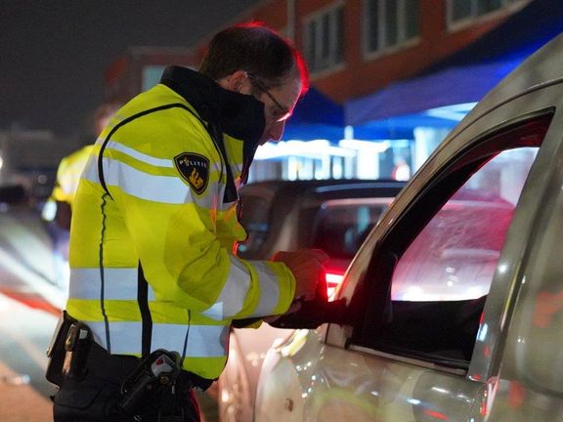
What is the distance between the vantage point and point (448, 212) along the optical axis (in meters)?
3.25

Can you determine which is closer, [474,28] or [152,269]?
[152,269]

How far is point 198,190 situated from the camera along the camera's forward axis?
206 centimetres

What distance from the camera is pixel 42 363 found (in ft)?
26.7

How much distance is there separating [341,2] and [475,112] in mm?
22982

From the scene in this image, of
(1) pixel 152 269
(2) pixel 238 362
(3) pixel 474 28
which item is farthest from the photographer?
(3) pixel 474 28

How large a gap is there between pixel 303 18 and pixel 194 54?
69.2 feet

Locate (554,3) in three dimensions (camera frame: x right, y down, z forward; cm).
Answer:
(248, -188, 840)

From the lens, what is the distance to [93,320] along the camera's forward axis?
7.30 ft

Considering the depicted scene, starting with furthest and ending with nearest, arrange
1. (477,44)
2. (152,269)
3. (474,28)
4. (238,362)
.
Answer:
(474,28) > (477,44) > (238,362) > (152,269)

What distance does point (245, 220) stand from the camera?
19.3 ft

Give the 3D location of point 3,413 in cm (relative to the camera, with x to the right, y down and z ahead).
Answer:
(-187, 136, 629)

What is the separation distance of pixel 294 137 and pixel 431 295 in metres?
10.8

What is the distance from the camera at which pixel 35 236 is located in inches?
1128

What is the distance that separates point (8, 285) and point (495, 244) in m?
12.1

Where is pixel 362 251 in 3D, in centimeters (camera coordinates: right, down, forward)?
(22, 11, 257)

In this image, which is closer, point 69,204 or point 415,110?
point 69,204

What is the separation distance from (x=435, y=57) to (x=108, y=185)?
17.9 metres

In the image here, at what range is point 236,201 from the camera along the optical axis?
2.34m

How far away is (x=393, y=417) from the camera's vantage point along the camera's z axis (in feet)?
6.83

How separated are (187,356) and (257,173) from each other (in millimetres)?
27465

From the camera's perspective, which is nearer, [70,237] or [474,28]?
[70,237]

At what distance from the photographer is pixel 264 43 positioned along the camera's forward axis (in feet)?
7.46
